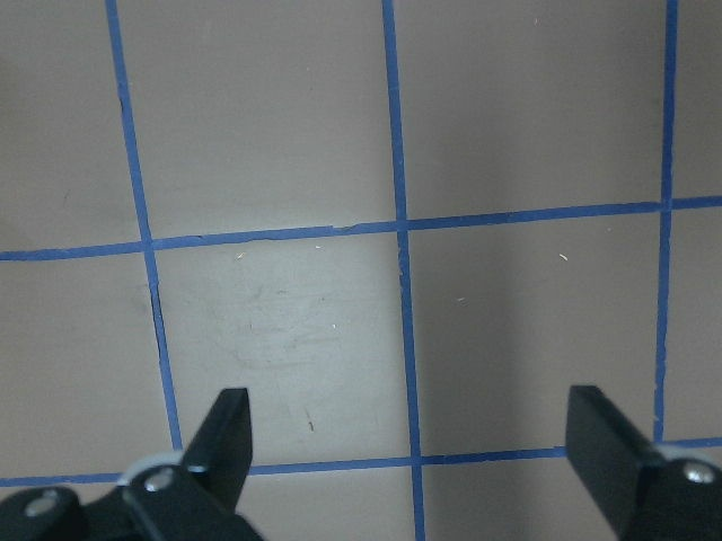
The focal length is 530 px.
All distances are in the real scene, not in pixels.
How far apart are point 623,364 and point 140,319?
46.8cm

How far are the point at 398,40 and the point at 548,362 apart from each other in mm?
328

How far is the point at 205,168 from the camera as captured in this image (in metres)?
0.481

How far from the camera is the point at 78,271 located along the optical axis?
0.501 meters

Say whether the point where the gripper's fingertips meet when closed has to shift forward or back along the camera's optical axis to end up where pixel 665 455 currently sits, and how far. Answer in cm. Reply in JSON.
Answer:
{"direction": "back", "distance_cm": 4.7}

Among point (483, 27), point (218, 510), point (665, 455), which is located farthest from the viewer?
point (483, 27)

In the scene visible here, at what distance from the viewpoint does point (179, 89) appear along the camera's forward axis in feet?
1.536

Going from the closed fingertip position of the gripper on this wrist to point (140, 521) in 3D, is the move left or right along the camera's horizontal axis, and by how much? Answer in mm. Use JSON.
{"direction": "left", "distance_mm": 50}

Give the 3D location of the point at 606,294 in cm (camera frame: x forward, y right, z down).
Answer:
(49.5, 22.2, 2.4)

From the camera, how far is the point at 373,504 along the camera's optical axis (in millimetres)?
541

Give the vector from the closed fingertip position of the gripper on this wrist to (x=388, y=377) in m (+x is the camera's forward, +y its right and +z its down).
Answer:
(0.356, 0.006, 0.067)

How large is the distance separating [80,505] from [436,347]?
42.8 centimetres

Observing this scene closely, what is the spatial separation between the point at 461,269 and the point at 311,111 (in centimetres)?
19.9

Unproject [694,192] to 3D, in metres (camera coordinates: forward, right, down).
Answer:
(0.476, 0.293, -0.070)

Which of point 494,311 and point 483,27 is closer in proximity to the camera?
point 483,27

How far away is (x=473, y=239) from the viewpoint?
0.488 metres

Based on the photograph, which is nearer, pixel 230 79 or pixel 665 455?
pixel 665 455

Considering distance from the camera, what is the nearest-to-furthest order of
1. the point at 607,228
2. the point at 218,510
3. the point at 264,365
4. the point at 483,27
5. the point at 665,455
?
the point at 218,510 < the point at 665,455 < the point at 483,27 < the point at 607,228 < the point at 264,365

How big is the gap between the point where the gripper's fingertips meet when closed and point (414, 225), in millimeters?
338

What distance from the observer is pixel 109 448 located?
53.5cm

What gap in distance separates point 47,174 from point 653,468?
53.4 centimetres

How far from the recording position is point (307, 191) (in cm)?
48.3

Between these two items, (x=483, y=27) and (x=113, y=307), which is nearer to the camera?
(x=483, y=27)

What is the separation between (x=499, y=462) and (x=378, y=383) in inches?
5.80

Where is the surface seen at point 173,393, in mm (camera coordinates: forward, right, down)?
(523, -195, 124)

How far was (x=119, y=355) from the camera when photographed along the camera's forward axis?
51.7cm

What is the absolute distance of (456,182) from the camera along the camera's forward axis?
478 mm
